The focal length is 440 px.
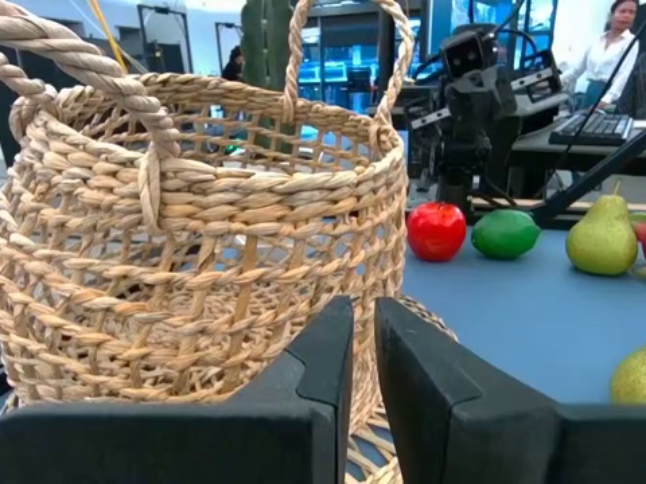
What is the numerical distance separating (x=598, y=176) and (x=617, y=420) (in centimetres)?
75.9

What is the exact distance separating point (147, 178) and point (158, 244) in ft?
0.084

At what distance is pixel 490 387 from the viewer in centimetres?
6.3

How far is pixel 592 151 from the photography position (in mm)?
945

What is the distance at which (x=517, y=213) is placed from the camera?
58.8cm

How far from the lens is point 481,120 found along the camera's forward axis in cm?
51.4

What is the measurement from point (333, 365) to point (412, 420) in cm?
2.0

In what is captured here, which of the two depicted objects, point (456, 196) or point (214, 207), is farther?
point (456, 196)

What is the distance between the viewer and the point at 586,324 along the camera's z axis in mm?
442

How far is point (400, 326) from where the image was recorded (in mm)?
87

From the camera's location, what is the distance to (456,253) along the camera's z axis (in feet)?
2.051

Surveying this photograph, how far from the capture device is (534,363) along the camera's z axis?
0.389 metres

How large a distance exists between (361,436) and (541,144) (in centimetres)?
92.7

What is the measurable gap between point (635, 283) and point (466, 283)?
20.2cm

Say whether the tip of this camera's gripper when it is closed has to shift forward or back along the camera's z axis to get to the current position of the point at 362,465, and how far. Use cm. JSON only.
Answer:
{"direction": "forward", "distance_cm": 17.6}

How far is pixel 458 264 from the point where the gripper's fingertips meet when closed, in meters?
0.513

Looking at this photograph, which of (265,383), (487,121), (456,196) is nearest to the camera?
(265,383)

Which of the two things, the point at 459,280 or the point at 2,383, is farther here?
the point at 459,280

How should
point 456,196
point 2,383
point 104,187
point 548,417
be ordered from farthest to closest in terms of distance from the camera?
point 456,196
point 2,383
point 104,187
point 548,417

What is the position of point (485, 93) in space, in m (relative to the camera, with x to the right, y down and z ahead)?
(0.189, -0.173, 0.507)

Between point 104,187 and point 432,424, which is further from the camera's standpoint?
point 104,187

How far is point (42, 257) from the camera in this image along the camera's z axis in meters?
0.165

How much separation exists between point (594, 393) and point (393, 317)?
34.8cm

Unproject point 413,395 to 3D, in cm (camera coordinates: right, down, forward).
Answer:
(1.6, 2.7, 7.6)

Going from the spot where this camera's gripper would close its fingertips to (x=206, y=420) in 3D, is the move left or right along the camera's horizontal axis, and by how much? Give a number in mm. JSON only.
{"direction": "left", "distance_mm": 20}

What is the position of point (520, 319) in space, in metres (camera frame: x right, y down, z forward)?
(0.208, 0.082, 0.458)

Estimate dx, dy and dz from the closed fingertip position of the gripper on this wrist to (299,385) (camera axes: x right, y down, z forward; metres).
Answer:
(-0.014, 0.001, -0.045)
